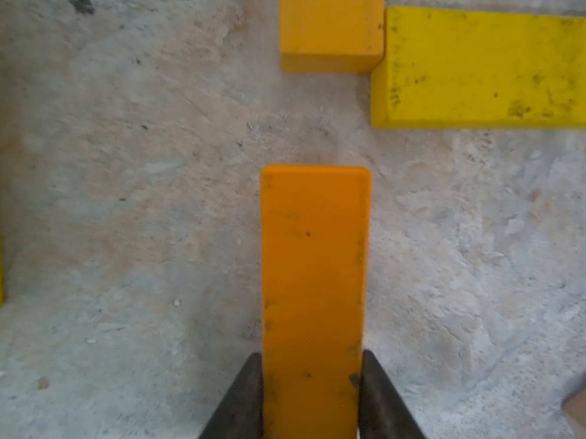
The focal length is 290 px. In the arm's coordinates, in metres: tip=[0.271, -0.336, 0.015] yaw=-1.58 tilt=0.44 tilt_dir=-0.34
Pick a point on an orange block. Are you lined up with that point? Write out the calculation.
Orange block: at (319, 386)
Spot straight below the gripper: (311, 360)
Offset right in the picture ~ -0.001 m
Offset up in the picture ~ 0.002 m
Picture right, in the arm's axes = (cos(yaw), sin(yaw)) = (cos(-1.58), sin(-1.58)) = (-0.009, -1.000)
Picture up, in the arm's axes = (-sin(yaw), cos(yaw)) = (1.000, -0.009)
Move = offset right * picture right + offset up * picture up = -0.001 * (-0.009, -1.000) + 0.002 * (1.000, -0.009) = (0.002, 0.001) m
Target = tip + move = (0.271, -0.336) + (0.002, 0.001) = (0.273, -0.335) m
Distance to move = sqrt(0.002**2 + 0.001**2) = 0.002 m
Lined up (within 0.02 m)? 0.002 < 0.02, so yes
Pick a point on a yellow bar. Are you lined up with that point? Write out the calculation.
Yellow bar: at (469, 68)
Spot straight below the gripper: (311, 360)
Offset right in the picture ~ 0.043 m
Offset up in the picture ~ 0.085 m
Picture right, in the arm's axes = (cos(yaw), sin(yaw)) = (cos(-1.58), sin(-1.58)) = (-0.009, -1.000)
Picture up, in the arm's axes = (-sin(yaw), cos(yaw)) = (1.000, -0.009)
Move = offset right * picture right + offset up * picture up = 0.043 * (-0.009, -1.000) + 0.085 * (1.000, -0.009) = (0.085, -0.044) m
Target = tip + move = (0.271, -0.336) + (0.085, -0.044) = (0.356, -0.380) m
Distance to move = sqrt(0.085**2 + (-0.044)**2) = 0.096 m
Lined up (within 0.02 m)? 0.096 >= 0.02, so no
